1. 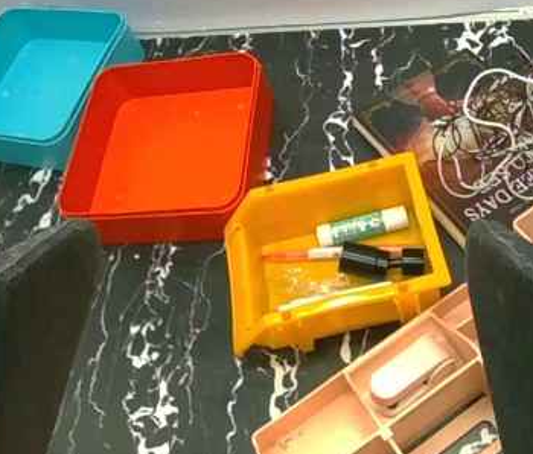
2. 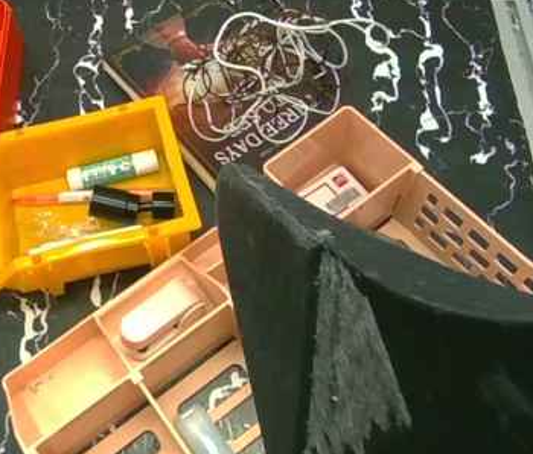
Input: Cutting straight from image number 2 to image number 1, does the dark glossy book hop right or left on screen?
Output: right
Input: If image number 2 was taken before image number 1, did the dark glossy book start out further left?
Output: yes
